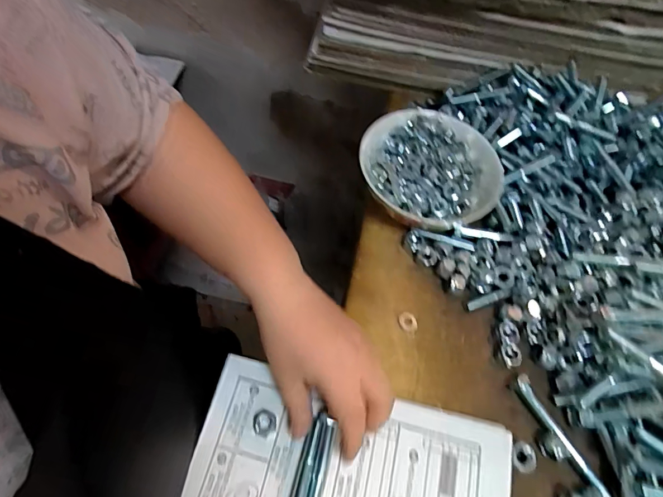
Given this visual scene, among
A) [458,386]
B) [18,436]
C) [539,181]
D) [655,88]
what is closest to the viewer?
[18,436]

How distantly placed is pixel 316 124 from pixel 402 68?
1.520 ft

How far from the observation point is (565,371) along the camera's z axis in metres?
0.37

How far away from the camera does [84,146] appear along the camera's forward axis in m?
0.21

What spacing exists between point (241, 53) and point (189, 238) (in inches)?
25.72

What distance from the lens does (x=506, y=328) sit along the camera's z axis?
0.39 metres

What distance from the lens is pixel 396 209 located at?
0.38 meters

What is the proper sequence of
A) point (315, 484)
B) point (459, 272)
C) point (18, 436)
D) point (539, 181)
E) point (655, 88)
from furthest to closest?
point (655, 88), point (539, 181), point (459, 272), point (315, 484), point (18, 436)

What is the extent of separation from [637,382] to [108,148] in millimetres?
418

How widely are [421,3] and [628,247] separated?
311mm

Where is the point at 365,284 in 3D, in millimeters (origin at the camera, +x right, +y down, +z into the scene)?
(31, 33, 399)

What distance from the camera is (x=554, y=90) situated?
0.50m

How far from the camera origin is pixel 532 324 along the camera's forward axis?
1.281 feet

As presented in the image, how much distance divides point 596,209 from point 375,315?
0.24 meters

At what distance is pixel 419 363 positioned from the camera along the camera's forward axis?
0.37 metres

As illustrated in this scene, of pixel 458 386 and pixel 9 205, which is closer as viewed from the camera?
pixel 9 205

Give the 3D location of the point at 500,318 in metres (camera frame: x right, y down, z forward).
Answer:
(0.151, 0.062, 0.390)

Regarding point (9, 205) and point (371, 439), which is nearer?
point (9, 205)

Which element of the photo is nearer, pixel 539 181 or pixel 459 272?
pixel 459 272

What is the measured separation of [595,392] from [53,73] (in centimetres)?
40.9

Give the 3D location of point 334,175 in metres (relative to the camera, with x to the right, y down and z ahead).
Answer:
(0.007, -0.175, 1.024)

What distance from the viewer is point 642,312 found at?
1.119 feet

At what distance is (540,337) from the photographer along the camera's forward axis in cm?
38.3
